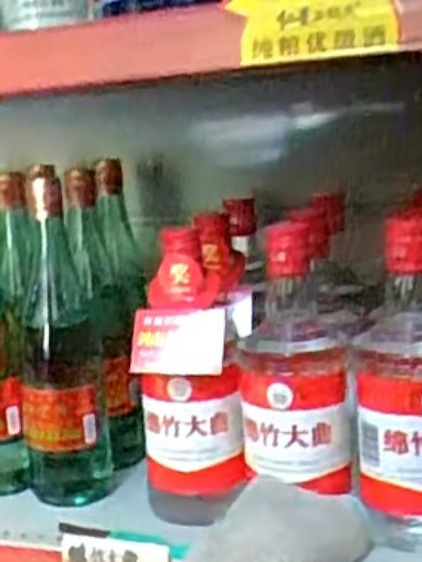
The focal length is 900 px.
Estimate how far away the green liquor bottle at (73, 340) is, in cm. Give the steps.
Endpoints: (39, 172), (71, 506)
Real size ≈ 27.0 cm
Apparent size = √((71 − 39)² + (506 − 172)²) = 336 px
Depth = focal length × real size ÷ apparent size = 900 × 27.0 ÷ 336 = 72.3 cm
